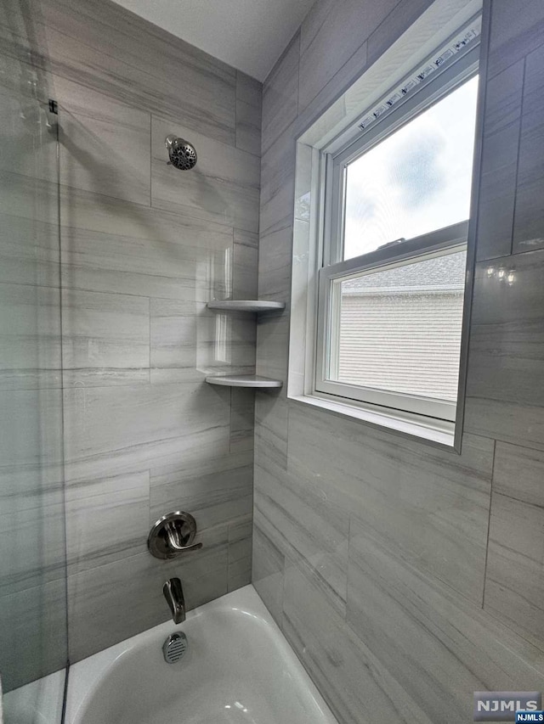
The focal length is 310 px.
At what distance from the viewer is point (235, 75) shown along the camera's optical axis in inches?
49.1

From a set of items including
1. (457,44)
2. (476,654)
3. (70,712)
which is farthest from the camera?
(70,712)

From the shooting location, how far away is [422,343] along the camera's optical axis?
84 cm

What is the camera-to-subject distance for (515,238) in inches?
21.3

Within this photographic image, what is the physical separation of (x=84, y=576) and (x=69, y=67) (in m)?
1.68

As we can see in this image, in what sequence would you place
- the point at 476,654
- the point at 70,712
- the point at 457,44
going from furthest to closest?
the point at 70,712 > the point at 457,44 > the point at 476,654

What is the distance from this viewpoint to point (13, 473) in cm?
83

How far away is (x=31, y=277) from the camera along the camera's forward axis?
0.90m

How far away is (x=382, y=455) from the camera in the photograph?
788 millimetres

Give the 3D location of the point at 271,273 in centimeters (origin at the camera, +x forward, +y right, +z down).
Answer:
(127, 0, -36)

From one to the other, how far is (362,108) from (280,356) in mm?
850

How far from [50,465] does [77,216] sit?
0.81 m

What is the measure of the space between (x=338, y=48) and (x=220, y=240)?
690mm

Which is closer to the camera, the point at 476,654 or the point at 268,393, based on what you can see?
the point at 476,654

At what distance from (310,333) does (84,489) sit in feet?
3.21

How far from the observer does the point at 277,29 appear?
111 cm

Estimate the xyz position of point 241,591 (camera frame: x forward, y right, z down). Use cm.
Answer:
(139, -14, 103)

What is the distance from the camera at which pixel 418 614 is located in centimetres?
70

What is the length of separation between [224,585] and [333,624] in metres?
0.60

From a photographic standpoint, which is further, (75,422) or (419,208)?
(75,422)

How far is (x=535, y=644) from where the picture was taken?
0.52 metres

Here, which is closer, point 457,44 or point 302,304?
point 457,44

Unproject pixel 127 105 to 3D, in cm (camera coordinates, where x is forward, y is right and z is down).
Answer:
(106, -50, -88)
